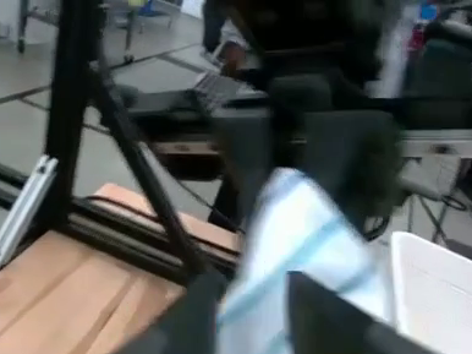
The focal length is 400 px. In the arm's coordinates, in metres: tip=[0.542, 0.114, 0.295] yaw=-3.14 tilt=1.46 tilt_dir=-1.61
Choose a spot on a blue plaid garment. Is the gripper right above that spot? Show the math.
Blue plaid garment: at (302, 238)
Going straight down, the gripper lands at: (226, 342)
Offset right in the image ≈ 0.017 m
Offset up in the image ≈ 0.022 m
Image right, in the arm's axes = (cos(yaw), sin(yaw)) = (cos(-3.14), sin(-3.14)) = (-1.000, -0.002)
Image up, in the arm's axes = (-sin(yaw), cos(yaw)) = (0.002, -1.000)
Move = offset right × image right + offset up × image up = 0.017 × (-1.000, -0.002) + 0.022 × (0.002, -1.000) = (-0.017, -0.022) m
Goal = tip + move = (0.542, 0.114) + (-0.017, -0.022) = (0.525, 0.092) m
Length of the move = √((-0.017)² + (-0.022)²) = 0.028 m
Lined up (within 0.02 m)? 0.028 ≥ 0.02, so no
